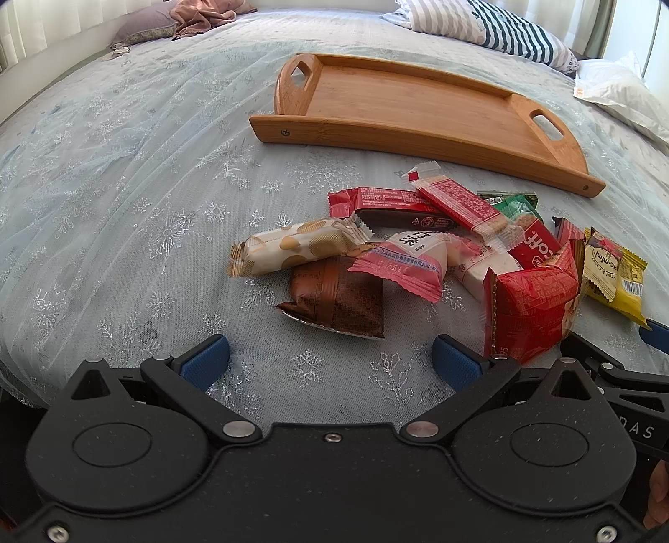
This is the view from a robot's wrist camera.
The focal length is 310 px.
Query: Width of the brown snack pack near (335, 298) please.
Result: 0.047 metres
Query: Based on this photo, what's the distance between the brown snack pack near (335, 298) and the red nut bag near (530, 306)?
Result: 0.092 metres
Query: Which sits closer to the camera, the wooden tray or the red nut bag near (530, 306), in this frame?
Result: the red nut bag
